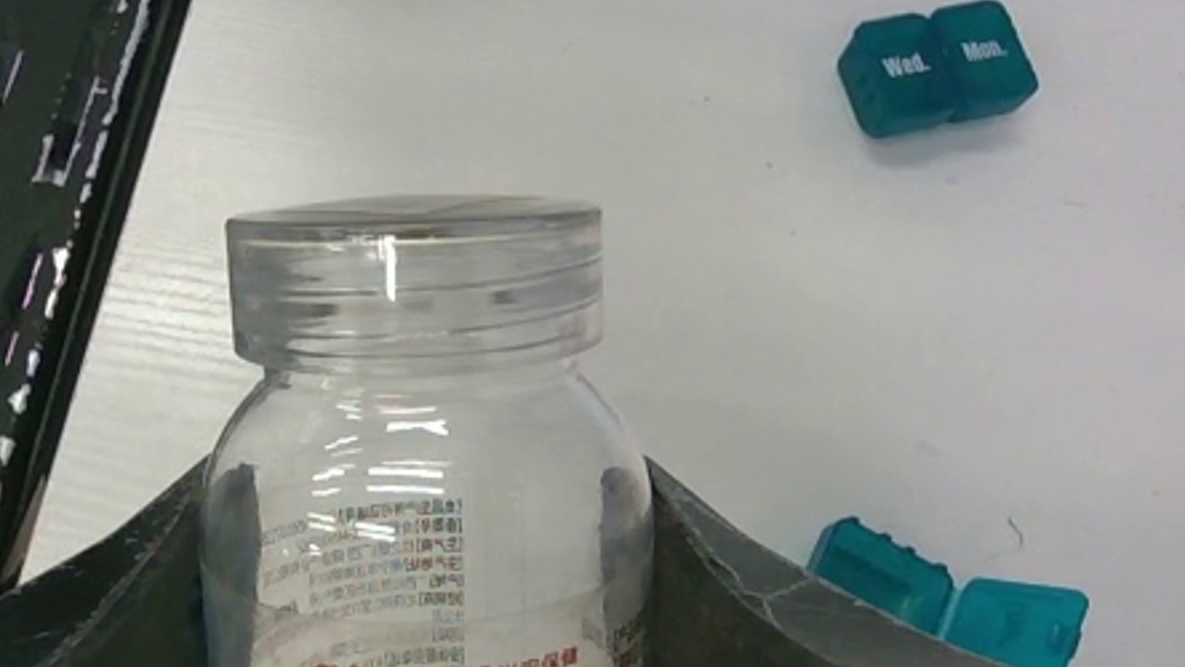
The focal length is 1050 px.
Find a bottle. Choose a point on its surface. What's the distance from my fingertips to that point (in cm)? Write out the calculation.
Where the fingertips would meet: at (435, 473), depth ≈ 14.9 cm
Bottle: at (428, 497), depth ≈ 9.5 cm
Ahead = object depth - fingertip depth = 9.5 - 14.9 = -5.4 cm
Right of the fingertips ≈ 0.0 cm
Down from the fingertips ≈ -0.4 cm
Straight-line distance = sqrt(ahead^2 + right^2 + down^2) = sqrt((-5.4)^2 + 0.0^2 + (-0.4)^2) = 5.4 cm
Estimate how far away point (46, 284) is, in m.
0.345
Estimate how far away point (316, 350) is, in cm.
9.7
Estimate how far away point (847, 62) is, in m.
0.367
